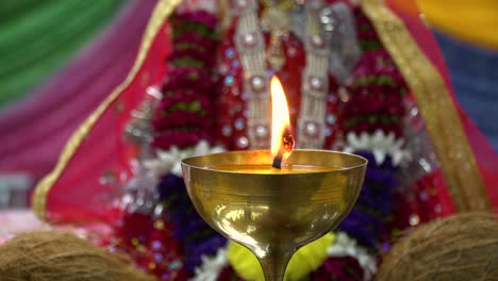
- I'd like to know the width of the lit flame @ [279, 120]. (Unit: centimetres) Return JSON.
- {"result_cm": 0.6}
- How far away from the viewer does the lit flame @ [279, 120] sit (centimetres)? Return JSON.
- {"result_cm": 37.6}
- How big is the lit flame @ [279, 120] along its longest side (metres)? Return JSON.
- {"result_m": 0.029}
